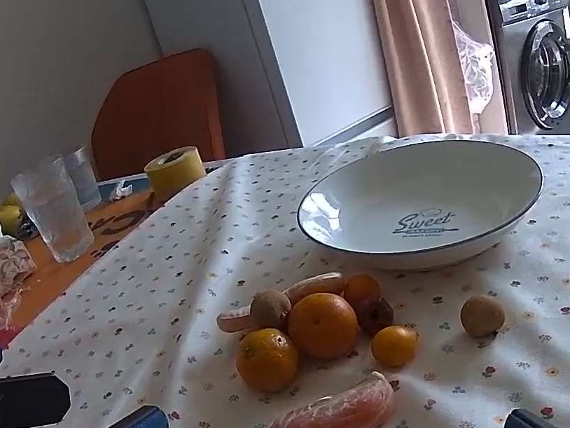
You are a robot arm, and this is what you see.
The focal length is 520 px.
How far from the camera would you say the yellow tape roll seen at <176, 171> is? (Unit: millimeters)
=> 677
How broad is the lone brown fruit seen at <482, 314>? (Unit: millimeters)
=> 28
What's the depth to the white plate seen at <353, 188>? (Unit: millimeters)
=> 490
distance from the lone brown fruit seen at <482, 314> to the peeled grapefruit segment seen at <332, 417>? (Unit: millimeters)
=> 112
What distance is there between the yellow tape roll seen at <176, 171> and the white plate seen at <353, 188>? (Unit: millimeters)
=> 304
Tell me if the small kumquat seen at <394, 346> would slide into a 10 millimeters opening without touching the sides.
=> Nope.
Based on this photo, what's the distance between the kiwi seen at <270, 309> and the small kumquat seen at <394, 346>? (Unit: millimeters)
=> 82
